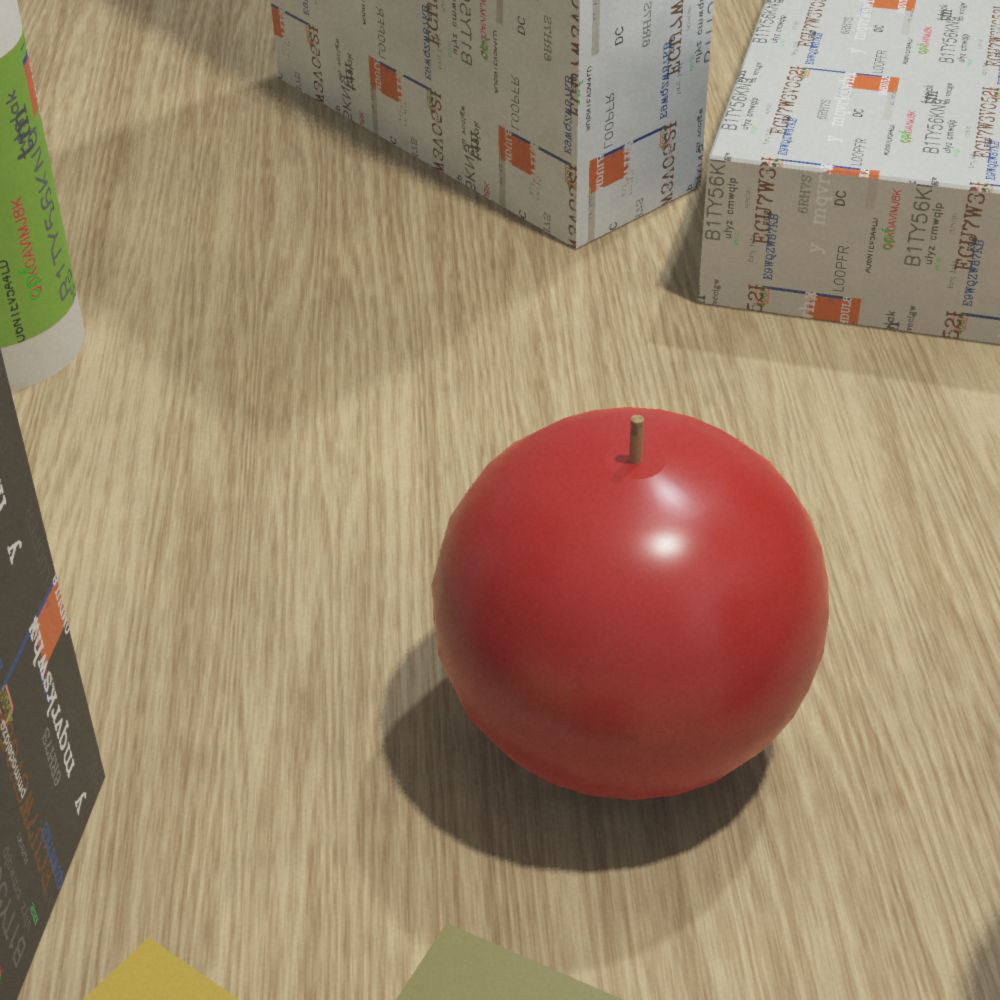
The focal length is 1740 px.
Estimate how far from the lens pixel column 494, row 736 is.
(A) 17.1 cm
(B) 8.3 cm
(C) 35.1 cm
(D) 72.2 cm

C

I'd like to know the distance between pixel column 238, row 688 and pixel column 494, row 736.
(A) 7.7 cm
(B) 4.2 cm

A

What is the Euclidean distance between pixel column 480, row 74 and pixel column 576, row 750?
(A) 14.5 cm
(B) 26.9 cm

B

Which would the camera see as farther away: pixel column 238, row 688 or pixel column 480, row 74?
(A) pixel column 238, row 688
(B) pixel column 480, row 74

B

Does pixel column 457, row 644 fall at a range of less than 16 cm from the camera?
(A) Yes
(B) No

B

